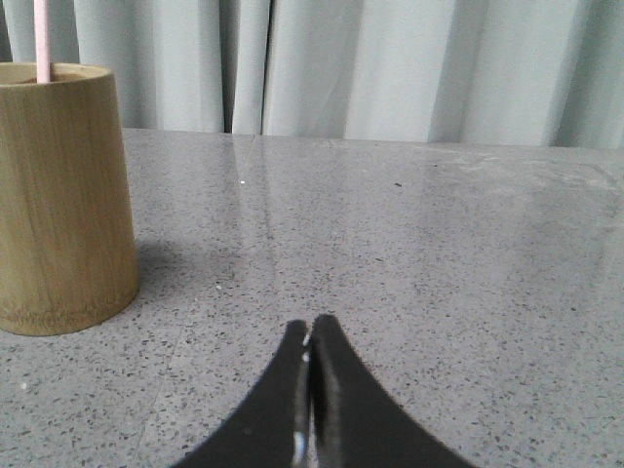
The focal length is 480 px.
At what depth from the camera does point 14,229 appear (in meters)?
0.224

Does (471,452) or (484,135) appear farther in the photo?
(484,135)

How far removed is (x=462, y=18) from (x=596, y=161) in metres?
0.251

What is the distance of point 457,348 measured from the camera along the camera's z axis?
26.1 centimetres

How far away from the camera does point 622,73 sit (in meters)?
0.665

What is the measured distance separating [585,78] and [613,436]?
0.608m

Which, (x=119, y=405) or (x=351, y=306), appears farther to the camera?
(x=351, y=306)

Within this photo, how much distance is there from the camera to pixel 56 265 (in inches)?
9.34

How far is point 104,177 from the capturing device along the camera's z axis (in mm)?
241

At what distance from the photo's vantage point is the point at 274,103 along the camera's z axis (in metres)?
0.653

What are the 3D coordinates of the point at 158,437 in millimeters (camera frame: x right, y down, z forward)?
(-62, 88, 199)

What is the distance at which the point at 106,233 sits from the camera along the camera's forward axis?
0.822ft

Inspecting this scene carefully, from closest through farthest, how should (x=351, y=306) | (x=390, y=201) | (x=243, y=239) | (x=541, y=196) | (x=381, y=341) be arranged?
1. (x=381, y=341)
2. (x=351, y=306)
3. (x=243, y=239)
4. (x=390, y=201)
5. (x=541, y=196)

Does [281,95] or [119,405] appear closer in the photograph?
[119,405]

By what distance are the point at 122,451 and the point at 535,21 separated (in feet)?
2.219

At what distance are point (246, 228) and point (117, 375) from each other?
176 millimetres

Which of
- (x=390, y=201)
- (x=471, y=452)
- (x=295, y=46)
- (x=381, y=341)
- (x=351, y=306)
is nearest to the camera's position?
(x=471, y=452)

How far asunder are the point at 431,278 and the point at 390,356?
0.092m

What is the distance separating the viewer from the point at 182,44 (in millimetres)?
624

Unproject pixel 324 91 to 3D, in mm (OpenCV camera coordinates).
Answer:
(21, -183, 670)

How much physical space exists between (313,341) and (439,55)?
1.992 feet

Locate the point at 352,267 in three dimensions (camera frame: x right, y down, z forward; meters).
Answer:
(0.030, 0.031, 0.336)

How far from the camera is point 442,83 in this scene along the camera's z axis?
64.8cm
